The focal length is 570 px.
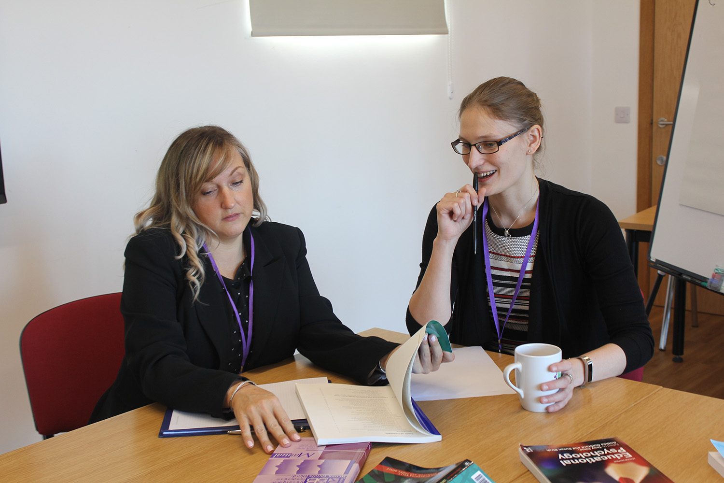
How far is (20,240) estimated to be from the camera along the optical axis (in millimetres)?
2057

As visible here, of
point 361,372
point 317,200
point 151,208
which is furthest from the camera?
point 317,200

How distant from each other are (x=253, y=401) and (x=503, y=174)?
0.90m

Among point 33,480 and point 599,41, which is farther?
point 599,41

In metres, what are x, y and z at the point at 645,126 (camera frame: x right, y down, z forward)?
(1.99, -0.81, 4.01)

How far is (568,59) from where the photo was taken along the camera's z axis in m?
4.08

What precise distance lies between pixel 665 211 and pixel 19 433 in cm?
243

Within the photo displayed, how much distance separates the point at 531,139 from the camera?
63.6 inches

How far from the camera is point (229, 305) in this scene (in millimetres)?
1507

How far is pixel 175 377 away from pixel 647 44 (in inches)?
156

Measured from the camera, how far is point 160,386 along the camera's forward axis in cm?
122

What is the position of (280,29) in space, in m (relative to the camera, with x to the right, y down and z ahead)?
(-0.38, -0.97, 2.62)

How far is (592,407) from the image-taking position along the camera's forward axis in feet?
3.58

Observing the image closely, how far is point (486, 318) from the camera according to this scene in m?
1.63

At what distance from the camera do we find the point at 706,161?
1630 mm

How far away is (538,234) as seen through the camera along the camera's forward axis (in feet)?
5.22

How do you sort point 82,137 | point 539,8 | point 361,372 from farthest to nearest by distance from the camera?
1. point 539,8
2. point 82,137
3. point 361,372

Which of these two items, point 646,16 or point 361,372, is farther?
point 646,16

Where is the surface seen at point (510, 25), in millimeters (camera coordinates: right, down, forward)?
(949, -1378, 3648)

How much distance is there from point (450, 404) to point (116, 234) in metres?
1.66

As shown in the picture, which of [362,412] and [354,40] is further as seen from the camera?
[354,40]

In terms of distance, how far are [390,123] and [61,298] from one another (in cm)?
180

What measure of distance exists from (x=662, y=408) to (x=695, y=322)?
3.18 metres
